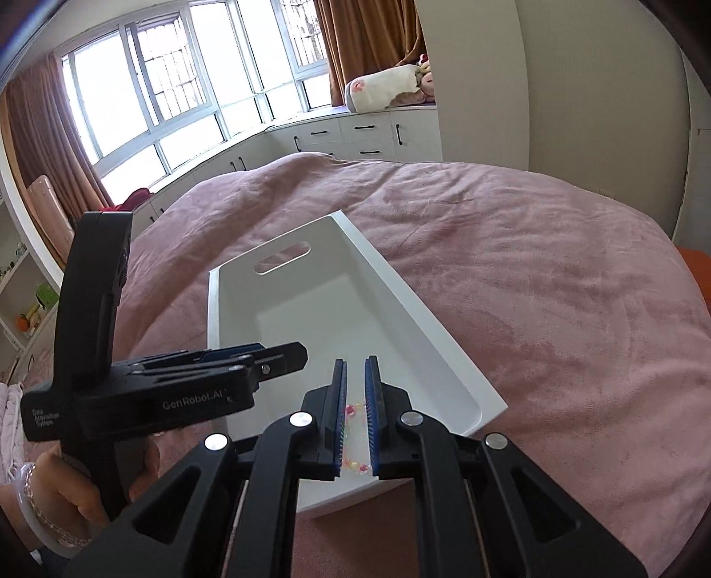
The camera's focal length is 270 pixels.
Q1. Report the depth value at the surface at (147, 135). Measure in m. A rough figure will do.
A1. Approx. 1.45 m

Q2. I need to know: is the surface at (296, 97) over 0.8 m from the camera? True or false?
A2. True

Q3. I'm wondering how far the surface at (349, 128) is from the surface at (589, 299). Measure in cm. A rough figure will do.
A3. Approx. 167 cm

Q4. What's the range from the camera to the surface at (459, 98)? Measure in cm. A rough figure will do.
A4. Approx. 81 cm

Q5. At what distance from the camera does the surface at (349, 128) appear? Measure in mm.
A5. Approx. 1496 mm

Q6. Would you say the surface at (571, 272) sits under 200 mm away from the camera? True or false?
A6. False

